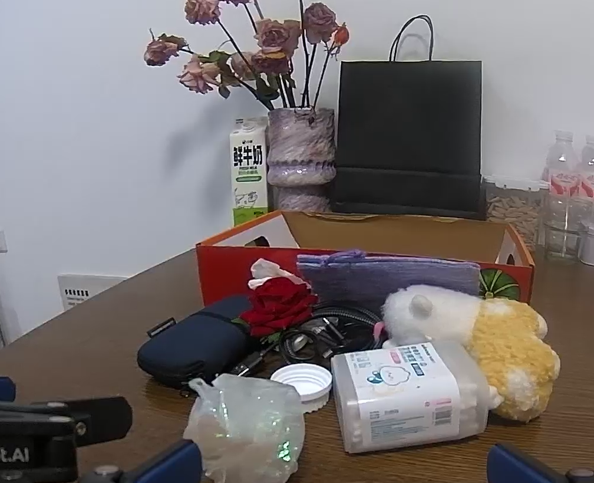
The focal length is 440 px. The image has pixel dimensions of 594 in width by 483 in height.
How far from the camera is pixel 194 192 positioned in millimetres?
1062

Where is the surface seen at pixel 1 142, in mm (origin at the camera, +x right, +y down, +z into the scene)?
(-1112, -440, 1361)

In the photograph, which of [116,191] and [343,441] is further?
[116,191]

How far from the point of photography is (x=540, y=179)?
2.468ft

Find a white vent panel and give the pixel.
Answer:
(85, 289)

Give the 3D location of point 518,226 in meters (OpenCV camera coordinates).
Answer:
(0.374, -0.040, 0.687)

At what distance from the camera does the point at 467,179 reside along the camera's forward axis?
70.1 cm

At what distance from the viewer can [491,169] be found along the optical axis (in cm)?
78.8

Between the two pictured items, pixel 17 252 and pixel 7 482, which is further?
pixel 17 252

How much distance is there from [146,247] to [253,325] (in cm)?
89.5

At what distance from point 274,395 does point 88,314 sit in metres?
0.38

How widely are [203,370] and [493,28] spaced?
0.80 m

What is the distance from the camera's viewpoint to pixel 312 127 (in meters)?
0.79

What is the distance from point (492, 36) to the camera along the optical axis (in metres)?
0.73

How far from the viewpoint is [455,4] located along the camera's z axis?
0.74 metres

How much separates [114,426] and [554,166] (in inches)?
31.67

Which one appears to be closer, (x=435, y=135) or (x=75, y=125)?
(x=435, y=135)

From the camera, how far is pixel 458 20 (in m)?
0.75
